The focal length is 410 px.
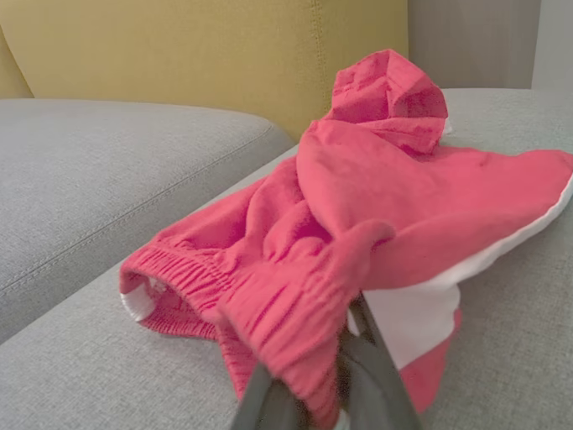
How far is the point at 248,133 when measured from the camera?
1.998 ft

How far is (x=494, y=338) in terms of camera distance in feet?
0.53

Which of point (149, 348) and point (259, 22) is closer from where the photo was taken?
point (149, 348)

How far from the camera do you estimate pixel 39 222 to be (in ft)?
1.46

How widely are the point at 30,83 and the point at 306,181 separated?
1.47m

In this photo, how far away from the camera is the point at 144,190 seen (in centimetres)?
49.5

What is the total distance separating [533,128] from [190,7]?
0.61 metres

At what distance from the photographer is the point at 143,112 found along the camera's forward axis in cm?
72.5

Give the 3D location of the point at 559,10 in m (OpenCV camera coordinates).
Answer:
(0.578, -0.436, 0.849)

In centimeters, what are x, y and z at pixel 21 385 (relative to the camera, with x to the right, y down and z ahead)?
(-13.4, 8.6, 20.8)

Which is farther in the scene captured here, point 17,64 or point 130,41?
point 17,64

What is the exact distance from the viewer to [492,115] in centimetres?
39.4

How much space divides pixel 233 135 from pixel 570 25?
78.0cm

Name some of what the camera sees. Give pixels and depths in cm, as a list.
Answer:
- yellow backrest [188, 13]: 75.4 cm

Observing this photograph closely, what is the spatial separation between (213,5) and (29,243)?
48.3 cm

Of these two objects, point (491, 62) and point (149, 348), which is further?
point (491, 62)

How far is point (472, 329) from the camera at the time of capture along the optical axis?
169 mm

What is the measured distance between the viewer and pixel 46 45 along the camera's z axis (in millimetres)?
1177
